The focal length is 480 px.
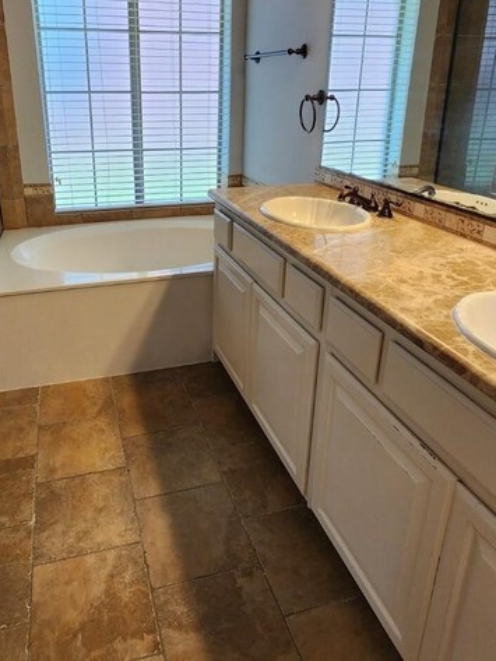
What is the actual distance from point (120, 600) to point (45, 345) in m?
1.17

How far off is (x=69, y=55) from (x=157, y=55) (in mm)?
532

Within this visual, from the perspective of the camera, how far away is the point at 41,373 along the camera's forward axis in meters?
2.27

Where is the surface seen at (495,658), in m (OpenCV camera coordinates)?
(0.40, 0.54, 0.99)

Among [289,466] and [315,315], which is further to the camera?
[289,466]

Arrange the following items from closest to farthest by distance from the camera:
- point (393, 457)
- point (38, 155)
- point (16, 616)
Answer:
point (393, 457), point (16, 616), point (38, 155)

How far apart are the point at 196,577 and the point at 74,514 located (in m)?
0.46

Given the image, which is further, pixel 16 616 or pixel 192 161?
pixel 192 161

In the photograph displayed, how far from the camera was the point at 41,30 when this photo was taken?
2.39 m

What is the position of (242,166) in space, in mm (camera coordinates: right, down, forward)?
(-46, -1134, 3185)

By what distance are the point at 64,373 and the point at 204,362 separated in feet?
2.31

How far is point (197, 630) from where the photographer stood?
143cm

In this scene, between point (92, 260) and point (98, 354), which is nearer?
point (98, 354)

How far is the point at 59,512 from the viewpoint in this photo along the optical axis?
170cm

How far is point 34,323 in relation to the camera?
2.14 m

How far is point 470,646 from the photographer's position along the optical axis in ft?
3.45

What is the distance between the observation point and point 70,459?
6.27ft

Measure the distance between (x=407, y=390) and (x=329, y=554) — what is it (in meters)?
0.82

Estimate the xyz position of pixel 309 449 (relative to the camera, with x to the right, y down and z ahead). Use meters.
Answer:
(0.17, 0.34, 1.59)

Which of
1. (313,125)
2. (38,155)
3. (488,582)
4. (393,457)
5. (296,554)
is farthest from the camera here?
(38,155)

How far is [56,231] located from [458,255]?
2281 millimetres

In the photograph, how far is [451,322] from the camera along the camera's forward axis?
3.31 ft

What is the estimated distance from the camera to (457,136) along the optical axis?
1.52 m
